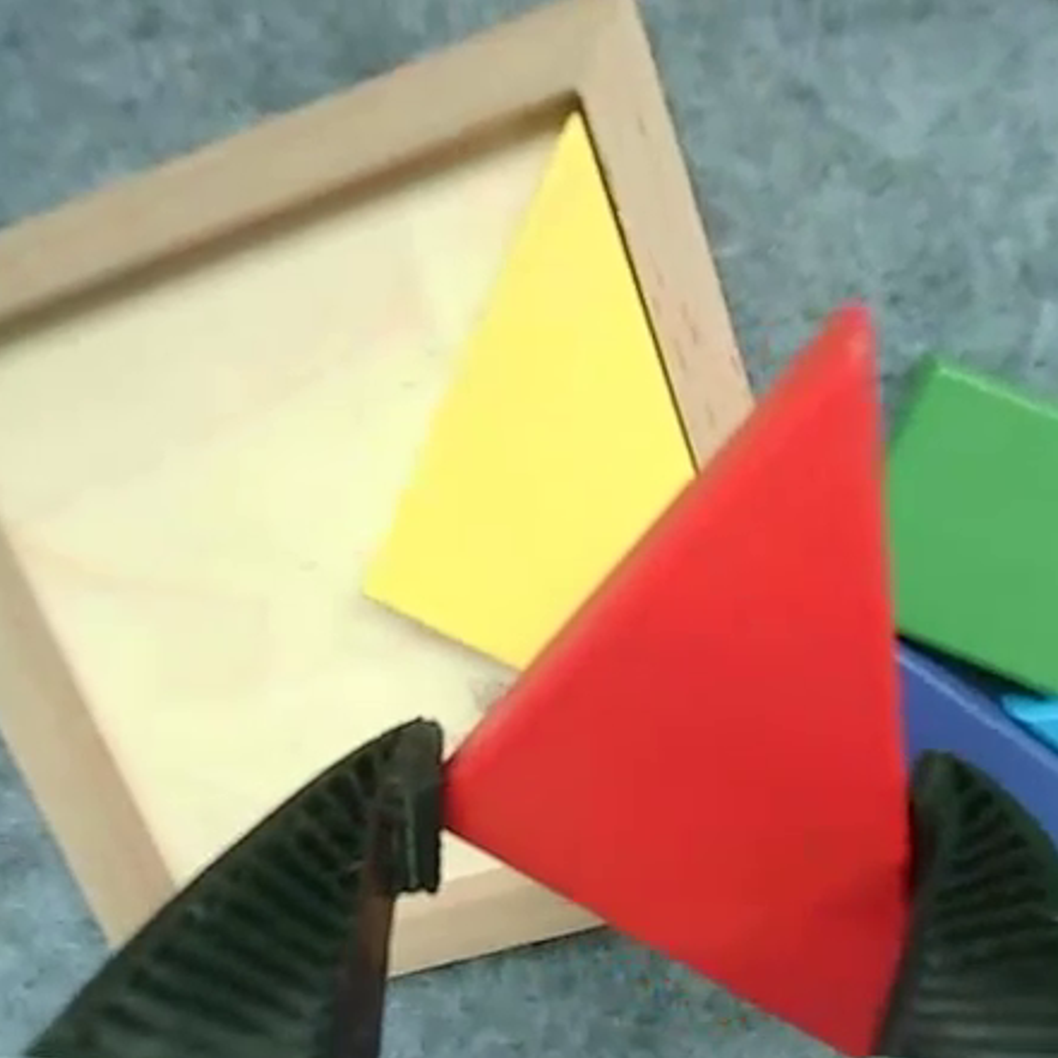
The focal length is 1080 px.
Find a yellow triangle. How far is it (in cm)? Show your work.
Pixel: (536, 449)
Edges: (462, 354), (691, 457)
Apparent size = sqrt((691 - 462)**2 + (457 - 354)**2) = 251 px
Actual size ~ 3.3 cm
Distance from the camera = focal length * actual size / apparent size = 1080 * 3.3 / 251 = 14.2 cm
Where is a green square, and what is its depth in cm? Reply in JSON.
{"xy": [1028, 521], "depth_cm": 13.7}
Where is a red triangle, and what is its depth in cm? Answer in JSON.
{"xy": [716, 728], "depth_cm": 10.7}
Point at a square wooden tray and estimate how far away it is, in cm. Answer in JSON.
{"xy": [10, 677], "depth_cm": 16.7}
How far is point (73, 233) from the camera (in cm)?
14.2
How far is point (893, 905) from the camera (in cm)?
11.4
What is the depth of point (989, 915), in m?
0.094
